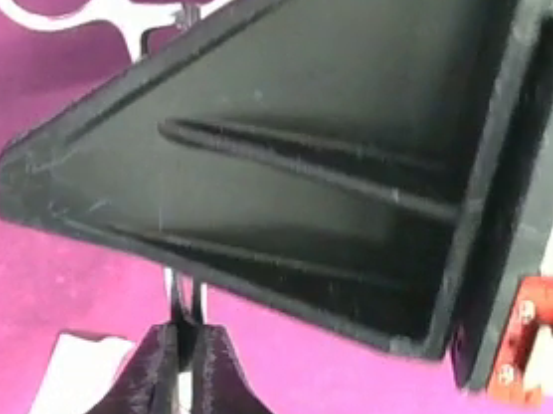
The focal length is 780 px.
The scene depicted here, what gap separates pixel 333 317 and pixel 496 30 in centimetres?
4.8

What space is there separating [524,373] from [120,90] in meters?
0.073

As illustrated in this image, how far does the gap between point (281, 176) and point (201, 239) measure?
0.75 inches

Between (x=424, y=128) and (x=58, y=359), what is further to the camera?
(x=58, y=359)

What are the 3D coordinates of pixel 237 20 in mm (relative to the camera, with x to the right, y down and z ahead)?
(-6, -27, 113)

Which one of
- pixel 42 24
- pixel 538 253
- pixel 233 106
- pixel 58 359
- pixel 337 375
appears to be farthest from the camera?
pixel 337 375

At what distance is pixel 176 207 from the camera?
0.130 meters

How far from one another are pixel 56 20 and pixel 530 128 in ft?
0.352

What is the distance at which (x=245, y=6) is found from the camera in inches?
4.38

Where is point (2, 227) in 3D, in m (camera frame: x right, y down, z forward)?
(-0.066, 0.005, 0.183)

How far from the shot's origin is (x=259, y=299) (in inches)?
4.96

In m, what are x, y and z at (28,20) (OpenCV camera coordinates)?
(-0.052, -0.039, 0.161)

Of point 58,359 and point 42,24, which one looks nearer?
point 42,24

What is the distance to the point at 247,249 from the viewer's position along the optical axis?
130 mm

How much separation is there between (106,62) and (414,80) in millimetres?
87

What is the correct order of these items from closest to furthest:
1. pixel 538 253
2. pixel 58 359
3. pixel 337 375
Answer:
pixel 538 253 < pixel 58 359 < pixel 337 375

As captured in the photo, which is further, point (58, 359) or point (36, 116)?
point (58, 359)

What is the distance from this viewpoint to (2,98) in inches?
6.69

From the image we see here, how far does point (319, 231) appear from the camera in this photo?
126 millimetres

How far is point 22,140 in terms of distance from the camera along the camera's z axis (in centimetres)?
13.1

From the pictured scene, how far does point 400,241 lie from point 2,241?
106mm

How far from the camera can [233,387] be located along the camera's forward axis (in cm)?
10.8

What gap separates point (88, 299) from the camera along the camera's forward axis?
20.3 cm
